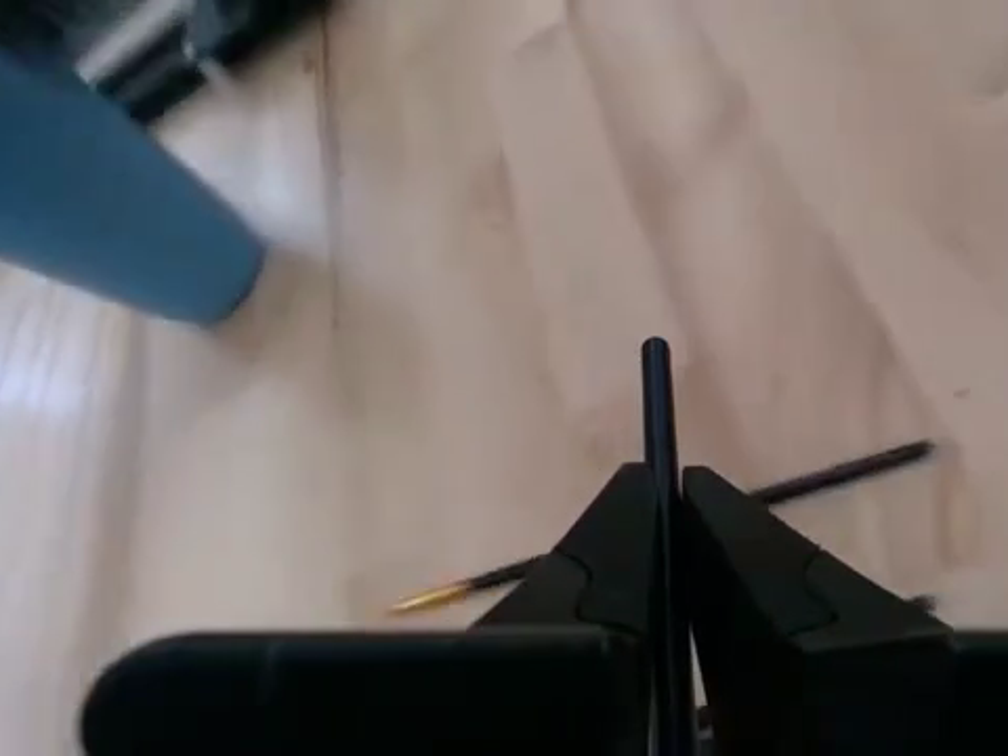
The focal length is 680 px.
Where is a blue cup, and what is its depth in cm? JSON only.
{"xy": [61, 192], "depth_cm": 25.1}
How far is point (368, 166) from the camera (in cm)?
32.5
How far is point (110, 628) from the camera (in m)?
0.269
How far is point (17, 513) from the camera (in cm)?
33.4
